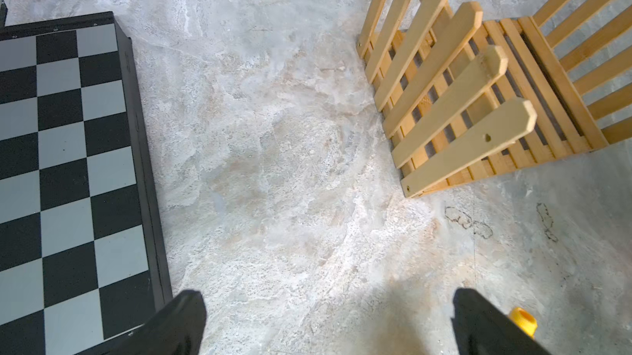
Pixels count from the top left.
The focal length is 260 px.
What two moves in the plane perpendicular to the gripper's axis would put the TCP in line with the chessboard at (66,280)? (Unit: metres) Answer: 0.201 metres left and 0.082 metres down.
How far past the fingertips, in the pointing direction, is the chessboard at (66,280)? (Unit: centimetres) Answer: 7.5 centimetres.
